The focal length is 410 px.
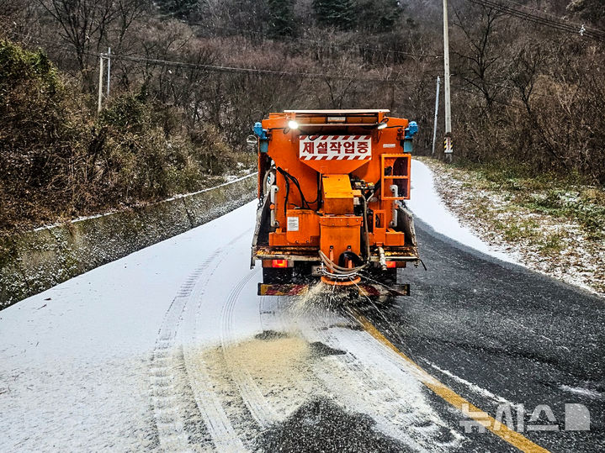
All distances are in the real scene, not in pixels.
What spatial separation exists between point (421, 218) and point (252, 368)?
31.0ft

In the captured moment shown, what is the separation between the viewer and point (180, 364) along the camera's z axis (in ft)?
12.1

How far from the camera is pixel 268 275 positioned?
528 cm

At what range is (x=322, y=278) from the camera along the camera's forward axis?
464cm

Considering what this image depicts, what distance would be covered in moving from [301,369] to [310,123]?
305cm

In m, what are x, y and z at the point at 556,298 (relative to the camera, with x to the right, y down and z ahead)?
(3.39, 0.97, 5.49)

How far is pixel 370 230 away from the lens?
5339 mm

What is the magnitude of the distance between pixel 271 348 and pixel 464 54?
39417 millimetres

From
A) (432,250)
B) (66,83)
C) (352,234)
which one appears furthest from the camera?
(66,83)

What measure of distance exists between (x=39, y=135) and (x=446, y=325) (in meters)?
6.63

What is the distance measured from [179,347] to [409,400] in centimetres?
220

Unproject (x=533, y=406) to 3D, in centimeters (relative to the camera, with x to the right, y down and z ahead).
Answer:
(171, 133, 305)

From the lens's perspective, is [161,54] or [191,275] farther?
[161,54]

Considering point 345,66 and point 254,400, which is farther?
point 345,66

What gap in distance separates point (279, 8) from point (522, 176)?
54.9 metres

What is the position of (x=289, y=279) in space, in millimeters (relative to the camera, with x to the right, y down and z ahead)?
(-169, 667, 5184)

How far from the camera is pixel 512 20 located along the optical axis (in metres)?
40.6

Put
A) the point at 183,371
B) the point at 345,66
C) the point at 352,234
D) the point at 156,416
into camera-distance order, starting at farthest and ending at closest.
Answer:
the point at 345,66 > the point at 352,234 > the point at 183,371 > the point at 156,416

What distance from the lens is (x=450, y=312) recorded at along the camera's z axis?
16.4 feet

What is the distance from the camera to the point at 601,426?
2.81 m

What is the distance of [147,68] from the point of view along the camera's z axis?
2982cm

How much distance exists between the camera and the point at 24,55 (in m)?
6.81

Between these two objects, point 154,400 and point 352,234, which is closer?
point 154,400
